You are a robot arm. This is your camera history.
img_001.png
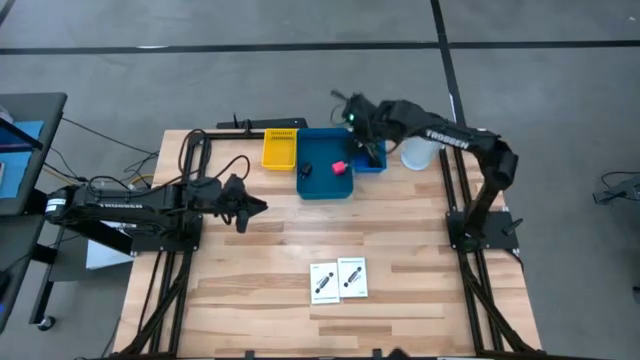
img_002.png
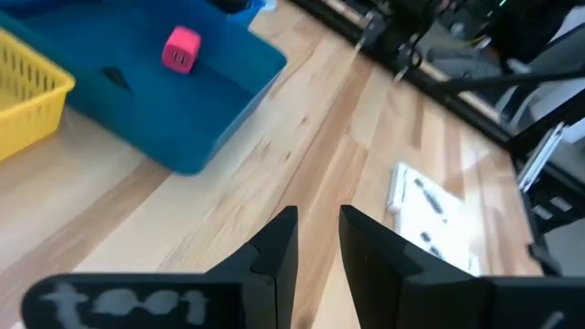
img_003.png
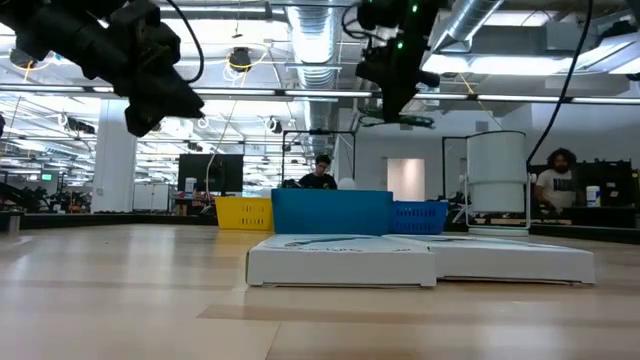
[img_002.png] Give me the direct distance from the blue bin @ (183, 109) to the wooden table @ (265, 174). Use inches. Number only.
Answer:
4.5
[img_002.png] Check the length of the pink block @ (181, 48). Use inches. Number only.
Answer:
2.1
